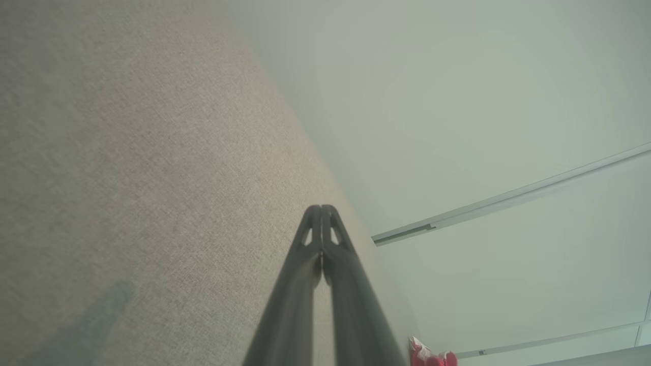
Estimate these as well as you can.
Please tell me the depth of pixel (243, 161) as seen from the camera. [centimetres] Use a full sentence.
From the viewpoint of this photo, pixel (243, 161) is 26 cm away.
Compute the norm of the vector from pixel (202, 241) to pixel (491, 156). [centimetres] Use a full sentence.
Measured in 3D, the distance from pixel (202, 241) to pixel (491, 156) is 89 cm.
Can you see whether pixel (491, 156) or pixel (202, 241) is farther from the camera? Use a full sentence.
Between pixel (491, 156) and pixel (202, 241), the more distant from the lens is pixel (491, 156).
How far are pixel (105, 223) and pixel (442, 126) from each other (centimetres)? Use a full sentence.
Pixel (442, 126) lies at a distance from pixel (105, 223) of about 82 cm.
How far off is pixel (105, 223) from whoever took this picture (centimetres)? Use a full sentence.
From the lens, pixel (105, 223) is about 14 cm away.
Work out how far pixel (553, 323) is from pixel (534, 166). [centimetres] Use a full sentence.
The 3D distance between pixel (553, 323) and pixel (534, 166) comes to 96 cm.
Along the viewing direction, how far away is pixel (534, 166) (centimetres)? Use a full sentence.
The distance from the camera to pixel (534, 166) is 80 cm.
